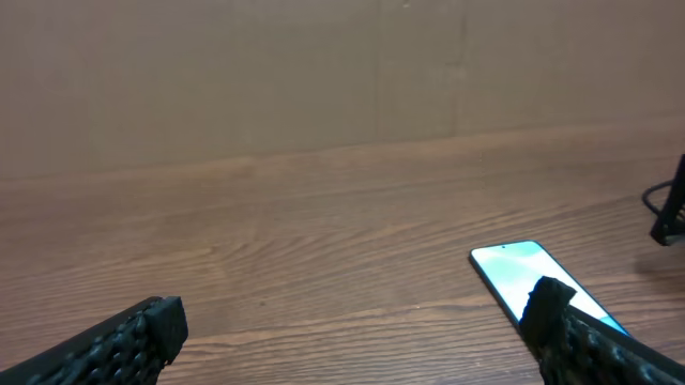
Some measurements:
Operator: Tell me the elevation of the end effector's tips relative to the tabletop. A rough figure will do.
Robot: 0.17 meters
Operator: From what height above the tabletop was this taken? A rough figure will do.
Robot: 0.25 meters
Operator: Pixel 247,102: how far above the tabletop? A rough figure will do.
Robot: 0.09 meters
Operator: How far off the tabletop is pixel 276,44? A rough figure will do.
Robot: 0.18 meters
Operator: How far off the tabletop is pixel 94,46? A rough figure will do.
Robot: 0.20 meters
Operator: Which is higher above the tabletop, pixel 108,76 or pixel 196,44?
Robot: pixel 196,44
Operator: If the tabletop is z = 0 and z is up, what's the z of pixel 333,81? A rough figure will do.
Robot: 0.11 meters
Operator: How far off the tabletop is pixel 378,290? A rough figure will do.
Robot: 0.00 meters
